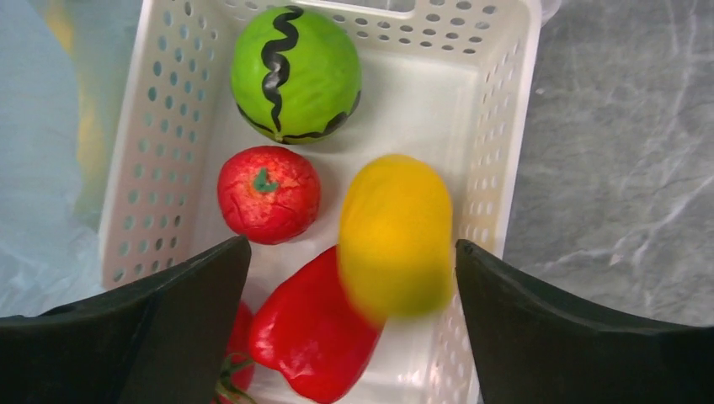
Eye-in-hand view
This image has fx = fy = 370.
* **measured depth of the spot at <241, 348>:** 22 cm.
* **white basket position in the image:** <497, 151>
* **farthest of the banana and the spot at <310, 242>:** No banana in this image.
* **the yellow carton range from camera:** Can't see any yellow carton.
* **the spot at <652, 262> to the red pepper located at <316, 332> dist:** 25 cm.
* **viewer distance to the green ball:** 19 cm.
